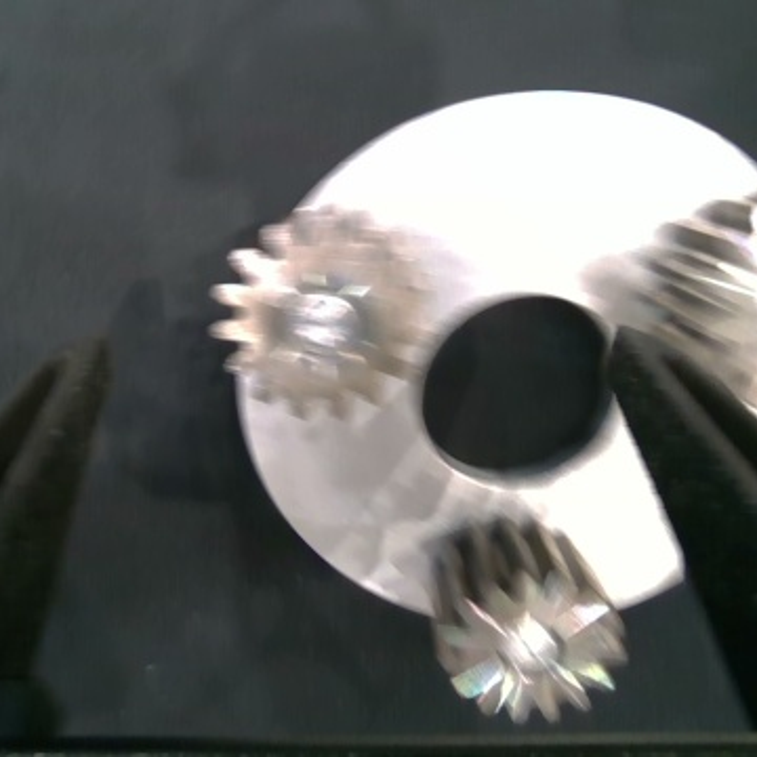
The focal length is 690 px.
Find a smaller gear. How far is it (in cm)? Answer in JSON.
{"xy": [324, 301], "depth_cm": 14.7}
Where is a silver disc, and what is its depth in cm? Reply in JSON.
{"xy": [535, 179], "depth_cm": 14.7}
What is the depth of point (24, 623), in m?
0.085
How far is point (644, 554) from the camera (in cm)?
17.8
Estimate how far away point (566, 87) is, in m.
0.148
